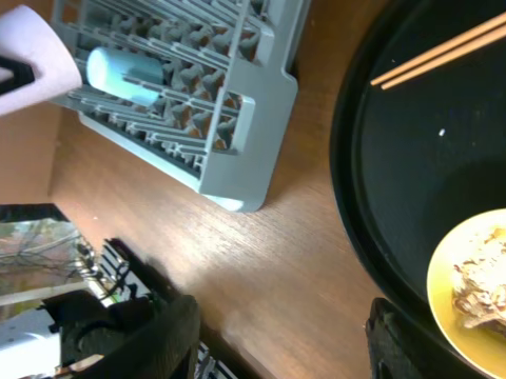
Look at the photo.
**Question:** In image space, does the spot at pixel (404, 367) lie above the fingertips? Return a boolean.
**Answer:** False

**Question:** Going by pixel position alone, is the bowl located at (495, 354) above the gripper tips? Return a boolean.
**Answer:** False

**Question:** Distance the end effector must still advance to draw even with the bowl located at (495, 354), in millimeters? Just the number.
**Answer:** 103

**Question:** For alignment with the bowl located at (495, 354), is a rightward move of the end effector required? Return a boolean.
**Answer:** True

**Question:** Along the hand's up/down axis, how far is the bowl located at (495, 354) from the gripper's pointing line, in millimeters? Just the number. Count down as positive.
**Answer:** 141

